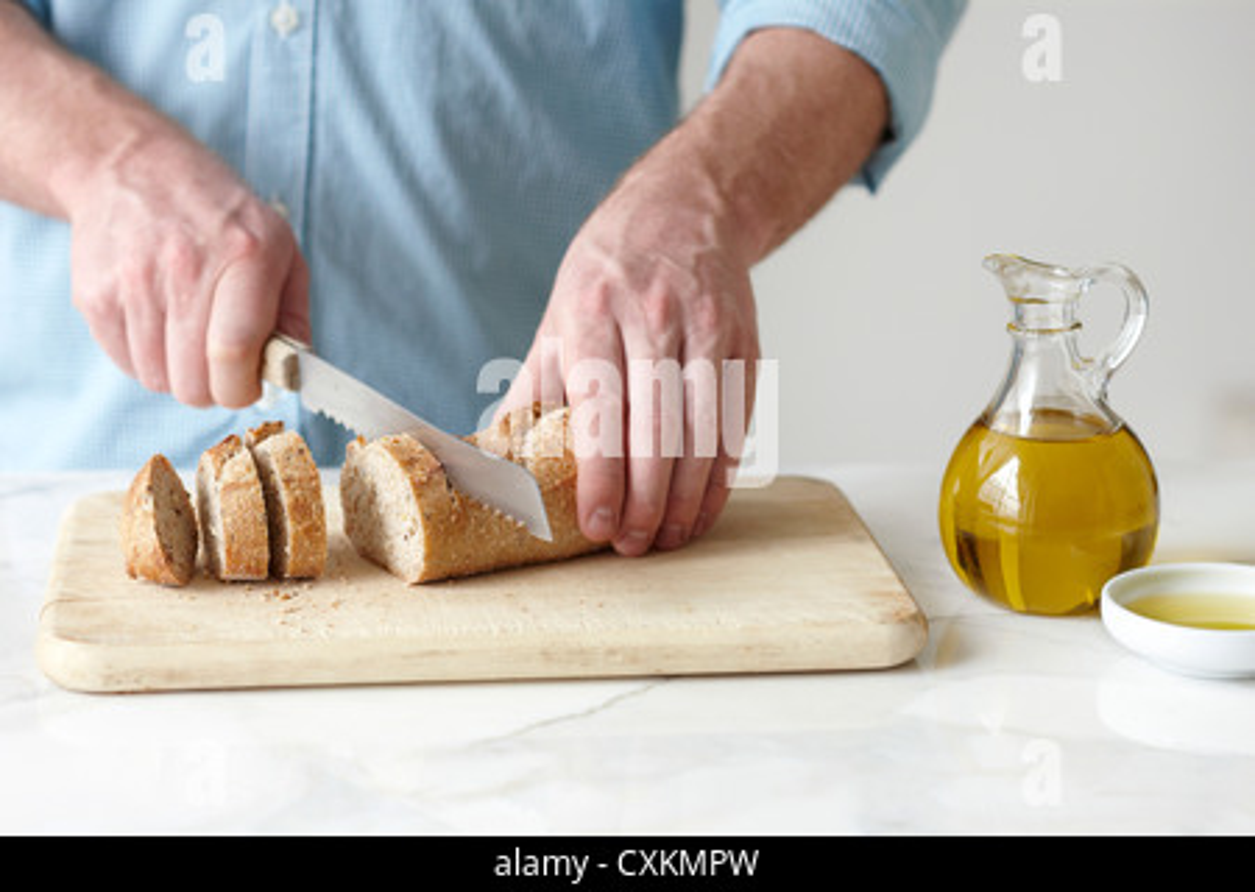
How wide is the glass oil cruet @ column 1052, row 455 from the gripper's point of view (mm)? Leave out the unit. 89
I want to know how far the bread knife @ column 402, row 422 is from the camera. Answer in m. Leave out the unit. 1.145
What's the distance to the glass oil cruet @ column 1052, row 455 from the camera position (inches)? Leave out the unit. 41.8
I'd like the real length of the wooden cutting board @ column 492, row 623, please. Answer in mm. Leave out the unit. 396
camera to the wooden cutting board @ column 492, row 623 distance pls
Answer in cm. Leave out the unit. 106.0
